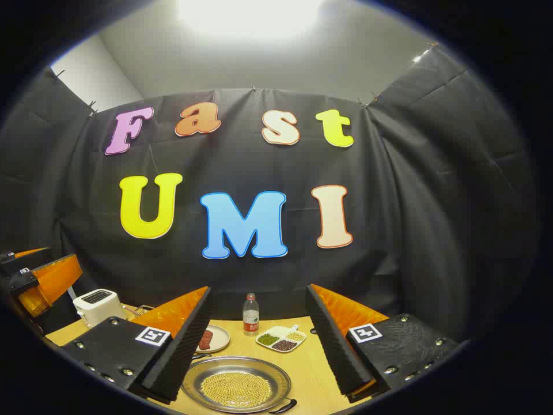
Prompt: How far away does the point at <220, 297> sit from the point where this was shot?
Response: ~67.7cm.

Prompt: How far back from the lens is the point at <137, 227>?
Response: ~61.2cm.

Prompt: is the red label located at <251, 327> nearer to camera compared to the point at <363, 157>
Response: Yes.

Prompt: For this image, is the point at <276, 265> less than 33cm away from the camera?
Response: No.

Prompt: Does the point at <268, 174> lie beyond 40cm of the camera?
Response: Yes.

